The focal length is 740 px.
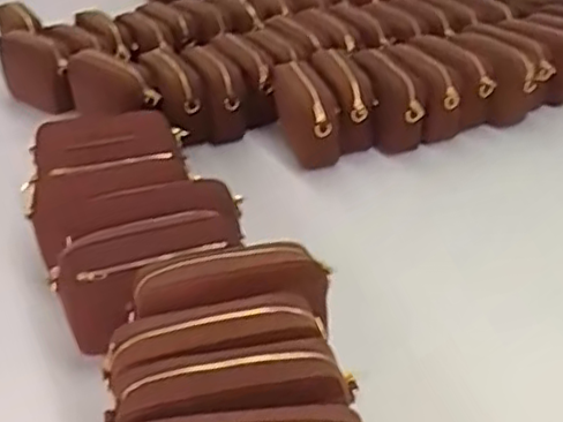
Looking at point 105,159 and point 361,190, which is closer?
point 105,159

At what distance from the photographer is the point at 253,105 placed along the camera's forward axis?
1.20 meters

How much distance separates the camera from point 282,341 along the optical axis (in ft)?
2.09

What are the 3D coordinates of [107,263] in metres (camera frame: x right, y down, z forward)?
(-0.178, 0.054, 0.760)

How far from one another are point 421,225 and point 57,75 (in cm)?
74.2

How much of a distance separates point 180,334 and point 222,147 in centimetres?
59.5

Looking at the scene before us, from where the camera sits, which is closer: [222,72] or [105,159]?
[105,159]

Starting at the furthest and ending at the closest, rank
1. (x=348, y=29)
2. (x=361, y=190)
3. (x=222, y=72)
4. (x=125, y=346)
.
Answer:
(x=348, y=29)
(x=222, y=72)
(x=361, y=190)
(x=125, y=346)

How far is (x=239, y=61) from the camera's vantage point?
120.4cm

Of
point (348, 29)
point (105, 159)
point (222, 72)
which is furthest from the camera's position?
point (348, 29)

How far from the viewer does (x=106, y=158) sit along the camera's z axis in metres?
0.96

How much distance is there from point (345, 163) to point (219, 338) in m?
0.54

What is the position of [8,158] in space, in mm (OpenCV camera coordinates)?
(-477, -92, 1305)

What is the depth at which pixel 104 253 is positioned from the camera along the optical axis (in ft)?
2.49

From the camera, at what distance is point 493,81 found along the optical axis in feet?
3.79

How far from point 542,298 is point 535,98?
569 mm

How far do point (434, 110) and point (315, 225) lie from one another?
0.27 meters

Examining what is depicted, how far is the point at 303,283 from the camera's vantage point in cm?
70.9

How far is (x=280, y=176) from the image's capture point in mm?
1141

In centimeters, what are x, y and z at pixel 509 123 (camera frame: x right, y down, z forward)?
(37.7, -14.4, 120.7)

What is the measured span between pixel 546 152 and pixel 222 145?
50.5cm

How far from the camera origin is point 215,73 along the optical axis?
1176 millimetres

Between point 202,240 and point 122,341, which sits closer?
point 122,341
